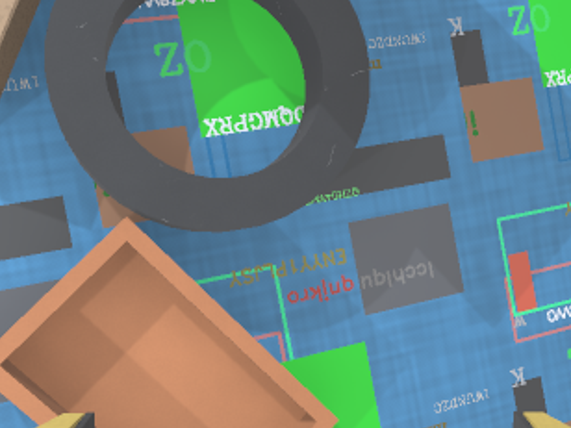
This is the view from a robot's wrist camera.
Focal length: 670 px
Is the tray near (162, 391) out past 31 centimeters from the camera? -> no
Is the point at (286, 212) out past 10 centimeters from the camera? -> yes
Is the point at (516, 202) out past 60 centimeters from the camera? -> no
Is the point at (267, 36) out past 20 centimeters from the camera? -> yes
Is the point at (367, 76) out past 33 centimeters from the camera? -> no
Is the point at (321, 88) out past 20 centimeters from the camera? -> yes
